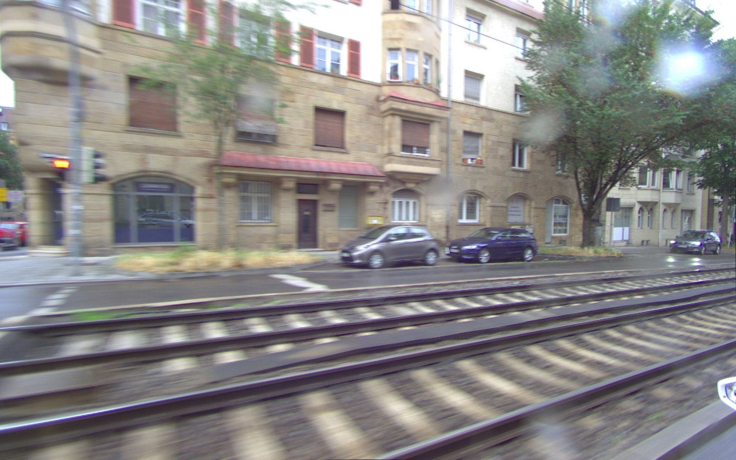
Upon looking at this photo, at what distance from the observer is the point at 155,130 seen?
13.5 m

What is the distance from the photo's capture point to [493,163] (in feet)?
73.1

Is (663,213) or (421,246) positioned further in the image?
(663,213)

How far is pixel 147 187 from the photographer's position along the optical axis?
1392 centimetres

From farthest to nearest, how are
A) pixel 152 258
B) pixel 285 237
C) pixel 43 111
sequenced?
pixel 285 237, pixel 43 111, pixel 152 258

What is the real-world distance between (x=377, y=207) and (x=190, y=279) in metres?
10.2

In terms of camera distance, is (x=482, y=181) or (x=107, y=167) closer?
(x=107, y=167)

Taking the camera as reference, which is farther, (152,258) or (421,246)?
(421,246)

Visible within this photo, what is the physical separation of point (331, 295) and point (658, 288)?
30.4 feet

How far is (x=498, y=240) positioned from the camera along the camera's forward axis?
634 inches

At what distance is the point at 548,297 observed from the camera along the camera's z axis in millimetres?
7978

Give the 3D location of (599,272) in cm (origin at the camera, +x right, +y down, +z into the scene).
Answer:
(768, 128, 1268)

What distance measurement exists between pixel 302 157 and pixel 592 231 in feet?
63.7

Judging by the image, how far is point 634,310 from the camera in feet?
22.9

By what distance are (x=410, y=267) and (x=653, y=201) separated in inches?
1198

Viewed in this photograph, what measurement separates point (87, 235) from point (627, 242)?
35.1 m

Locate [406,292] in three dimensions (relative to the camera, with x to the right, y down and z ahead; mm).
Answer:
(770, 1228, 8098)

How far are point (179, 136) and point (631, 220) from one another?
1299 inches

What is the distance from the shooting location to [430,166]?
19220 mm

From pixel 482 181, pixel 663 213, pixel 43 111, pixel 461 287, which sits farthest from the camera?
pixel 663 213

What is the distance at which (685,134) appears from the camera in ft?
59.2

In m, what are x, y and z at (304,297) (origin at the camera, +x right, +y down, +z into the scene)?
(-1.33, 1.26, 7.61)

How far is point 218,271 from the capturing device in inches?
408
